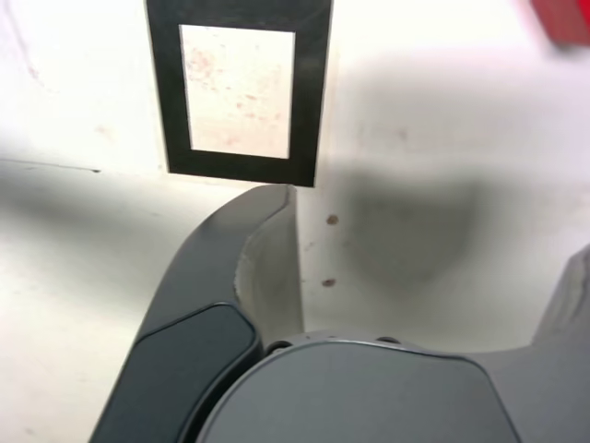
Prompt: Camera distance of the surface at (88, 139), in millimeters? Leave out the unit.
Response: 233

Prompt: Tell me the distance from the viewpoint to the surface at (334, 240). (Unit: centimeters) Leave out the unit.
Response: 25

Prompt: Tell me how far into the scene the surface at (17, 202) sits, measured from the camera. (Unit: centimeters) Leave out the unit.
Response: 27

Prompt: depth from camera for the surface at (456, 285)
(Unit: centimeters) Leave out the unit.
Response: 26

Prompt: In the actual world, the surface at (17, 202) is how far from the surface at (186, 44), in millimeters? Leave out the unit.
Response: 185

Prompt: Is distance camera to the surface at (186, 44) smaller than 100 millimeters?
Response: No.

